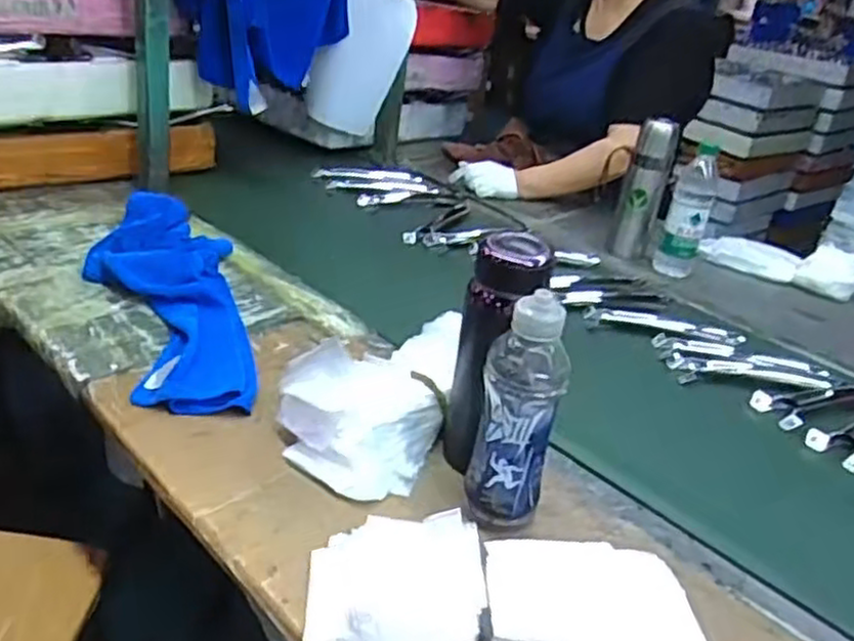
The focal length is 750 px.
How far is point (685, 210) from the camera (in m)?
1.21
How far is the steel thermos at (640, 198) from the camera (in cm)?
130.6
